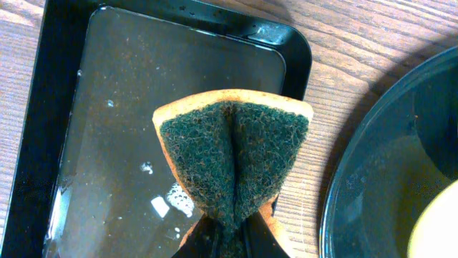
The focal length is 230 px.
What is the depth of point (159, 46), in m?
0.20
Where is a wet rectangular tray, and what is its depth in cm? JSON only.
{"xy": [134, 54], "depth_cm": 19.5}
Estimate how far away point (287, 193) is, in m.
0.22
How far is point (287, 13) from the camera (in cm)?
20.8
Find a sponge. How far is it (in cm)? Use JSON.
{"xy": [231, 132], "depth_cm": 8.3}
